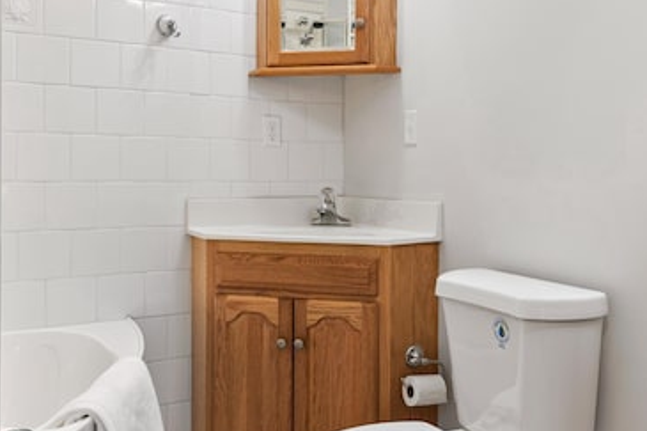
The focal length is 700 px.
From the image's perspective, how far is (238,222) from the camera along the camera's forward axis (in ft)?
8.77

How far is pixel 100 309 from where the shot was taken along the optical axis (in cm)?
247

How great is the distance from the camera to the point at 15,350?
7.36ft

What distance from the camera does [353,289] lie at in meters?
2.23

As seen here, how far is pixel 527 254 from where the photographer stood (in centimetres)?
200

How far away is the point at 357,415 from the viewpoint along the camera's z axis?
88.2 inches

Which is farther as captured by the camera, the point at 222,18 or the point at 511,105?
the point at 222,18

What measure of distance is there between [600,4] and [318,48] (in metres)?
1.09

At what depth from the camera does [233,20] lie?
263cm

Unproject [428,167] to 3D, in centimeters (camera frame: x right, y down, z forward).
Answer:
(36, -17, 238)

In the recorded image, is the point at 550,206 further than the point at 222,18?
No

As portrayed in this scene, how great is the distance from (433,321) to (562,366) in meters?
0.65

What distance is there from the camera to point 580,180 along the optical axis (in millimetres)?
1821

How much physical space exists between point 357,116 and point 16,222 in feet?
4.18

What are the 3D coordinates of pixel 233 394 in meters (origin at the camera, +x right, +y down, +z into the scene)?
(-0.30, 0.59, 2.40)

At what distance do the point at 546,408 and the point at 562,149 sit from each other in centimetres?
68

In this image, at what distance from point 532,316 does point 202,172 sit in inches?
55.0

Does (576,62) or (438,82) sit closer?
(576,62)

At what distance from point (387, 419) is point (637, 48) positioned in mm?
1313

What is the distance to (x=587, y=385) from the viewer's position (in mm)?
1712

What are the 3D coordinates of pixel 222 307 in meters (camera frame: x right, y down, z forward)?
(-0.34, 0.31, 2.39)
